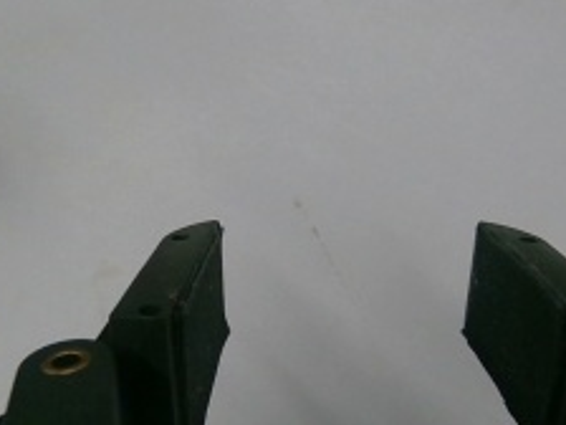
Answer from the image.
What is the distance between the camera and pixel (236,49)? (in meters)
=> 0.258 meters
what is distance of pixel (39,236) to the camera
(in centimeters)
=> 20.6 centimeters
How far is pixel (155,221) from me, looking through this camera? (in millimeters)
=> 203 millimeters
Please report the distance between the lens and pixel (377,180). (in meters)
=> 0.200 meters
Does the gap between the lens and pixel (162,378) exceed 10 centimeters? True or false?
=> false
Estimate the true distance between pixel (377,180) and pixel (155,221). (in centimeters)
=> 8.2 centimeters
